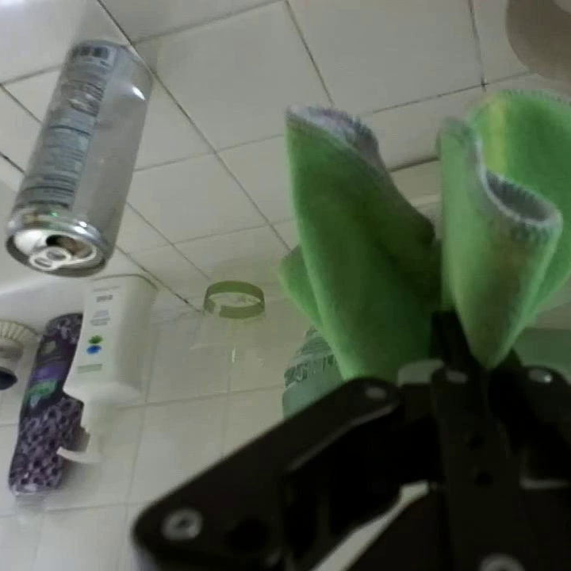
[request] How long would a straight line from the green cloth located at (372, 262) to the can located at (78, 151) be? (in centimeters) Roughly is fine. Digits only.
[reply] 24
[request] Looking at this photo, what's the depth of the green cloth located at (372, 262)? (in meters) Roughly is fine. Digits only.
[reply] 0.17
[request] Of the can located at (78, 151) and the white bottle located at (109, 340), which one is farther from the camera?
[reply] white bottle
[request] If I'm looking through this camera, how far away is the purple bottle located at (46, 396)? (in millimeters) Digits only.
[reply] 677
